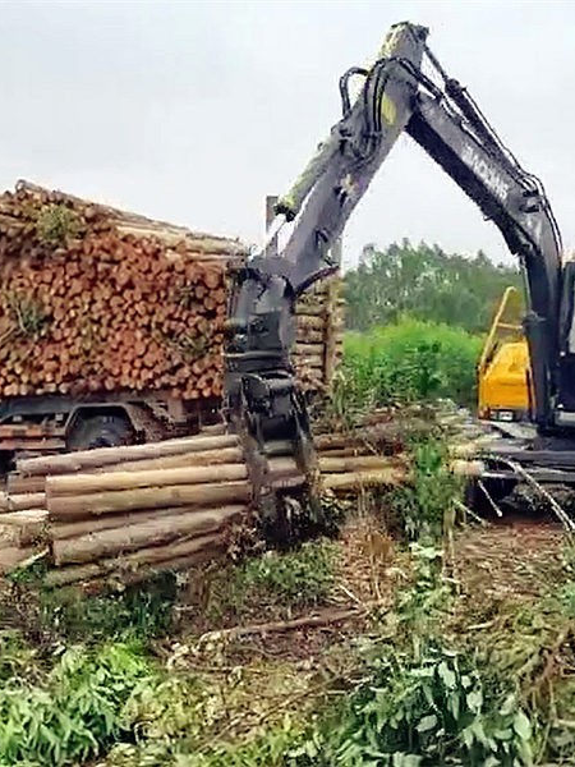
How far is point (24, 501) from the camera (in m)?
6.180
